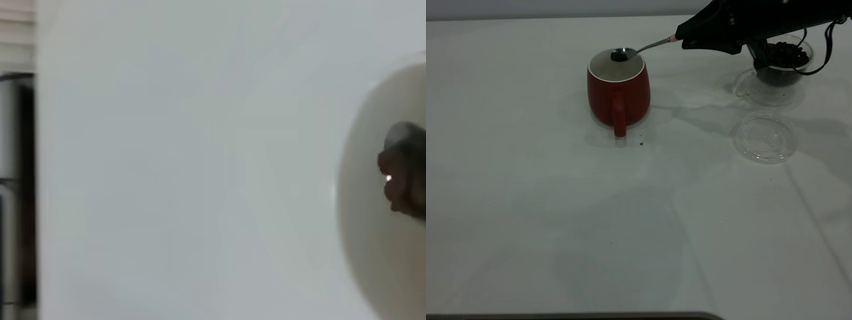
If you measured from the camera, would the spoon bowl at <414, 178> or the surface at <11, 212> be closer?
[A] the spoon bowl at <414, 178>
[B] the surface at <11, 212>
A
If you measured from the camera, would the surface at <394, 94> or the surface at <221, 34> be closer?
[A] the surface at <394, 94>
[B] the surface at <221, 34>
A
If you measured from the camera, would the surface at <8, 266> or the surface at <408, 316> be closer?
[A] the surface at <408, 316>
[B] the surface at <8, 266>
A
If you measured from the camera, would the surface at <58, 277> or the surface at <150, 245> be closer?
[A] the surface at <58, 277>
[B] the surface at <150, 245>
B
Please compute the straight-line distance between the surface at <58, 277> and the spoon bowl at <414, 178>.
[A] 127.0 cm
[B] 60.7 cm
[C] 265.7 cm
B
